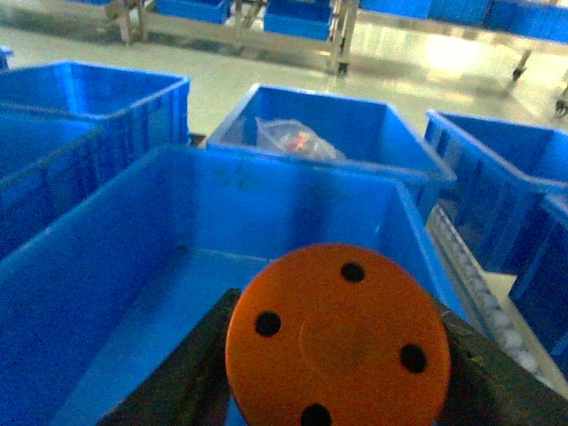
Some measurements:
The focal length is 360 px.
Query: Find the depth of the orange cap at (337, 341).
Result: ~6.7 cm
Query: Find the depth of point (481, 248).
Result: ~60.1 cm
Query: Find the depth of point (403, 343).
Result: ~6.8 cm
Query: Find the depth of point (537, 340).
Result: ~48.8 cm
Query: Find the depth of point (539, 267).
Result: ~49.6 cm
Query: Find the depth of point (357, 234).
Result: ~50.4 cm
